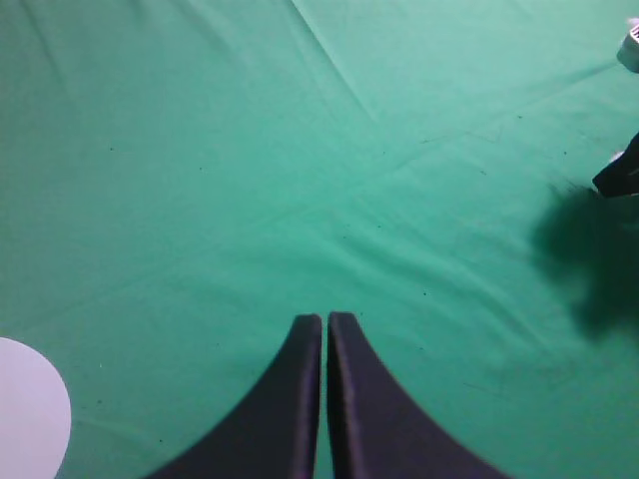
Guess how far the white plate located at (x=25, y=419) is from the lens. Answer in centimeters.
approx. 29.8cm

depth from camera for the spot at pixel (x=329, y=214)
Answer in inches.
approx. 15.4in

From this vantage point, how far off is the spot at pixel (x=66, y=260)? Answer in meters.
approx. 0.343m

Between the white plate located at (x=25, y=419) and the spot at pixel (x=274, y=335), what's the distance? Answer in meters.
approx. 0.157m

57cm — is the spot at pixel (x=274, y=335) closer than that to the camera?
yes

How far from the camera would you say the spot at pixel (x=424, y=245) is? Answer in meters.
approx. 0.394m

